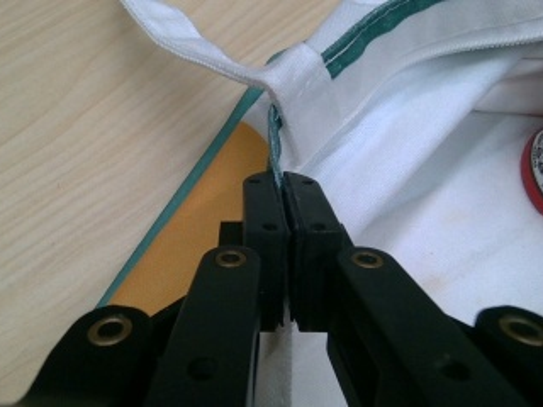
Looking at this photo, what's the depth of point [24, 139]?

0.169 m or so.

How far is point [24, 139] from point [296, 275]?

0.157 m or so.

At what distance from the camera does point [336, 144] appear?

0.145 m.

Can you measure point [138, 73] to point [336, 144]?

~0.111 m

Which one is less deep in the scene, point [296, 275] or point [121, 95]?

Pretty sure it's point [296, 275].

